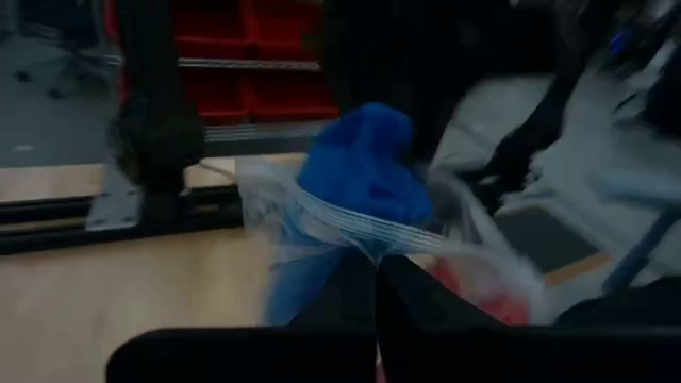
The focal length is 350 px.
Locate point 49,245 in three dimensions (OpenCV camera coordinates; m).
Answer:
(-0.333, 0.058, 0.387)

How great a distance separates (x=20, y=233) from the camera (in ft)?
1.25

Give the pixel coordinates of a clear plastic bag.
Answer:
(318, 217)

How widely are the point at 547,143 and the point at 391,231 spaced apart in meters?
0.61

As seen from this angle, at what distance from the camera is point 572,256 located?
1583 millimetres

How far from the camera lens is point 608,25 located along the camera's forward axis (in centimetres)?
51.0

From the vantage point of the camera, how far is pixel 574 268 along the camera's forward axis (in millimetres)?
1519

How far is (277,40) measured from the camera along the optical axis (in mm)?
1613

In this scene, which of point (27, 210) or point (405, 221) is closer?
point (405, 221)

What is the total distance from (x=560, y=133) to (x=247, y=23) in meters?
1.45

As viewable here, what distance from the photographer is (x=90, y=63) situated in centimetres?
236.8

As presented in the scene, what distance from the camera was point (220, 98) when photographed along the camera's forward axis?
5.669 feet

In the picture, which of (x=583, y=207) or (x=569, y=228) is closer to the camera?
(x=569, y=228)

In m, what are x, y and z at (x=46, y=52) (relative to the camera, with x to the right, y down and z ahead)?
(-2.310, -1.105, 2.657)

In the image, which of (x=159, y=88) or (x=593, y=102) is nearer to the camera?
(x=159, y=88)

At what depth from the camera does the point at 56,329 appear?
1.054ft

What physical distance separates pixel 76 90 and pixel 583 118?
4326mm

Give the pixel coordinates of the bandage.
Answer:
(362, 165)

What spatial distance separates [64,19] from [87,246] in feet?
8.30
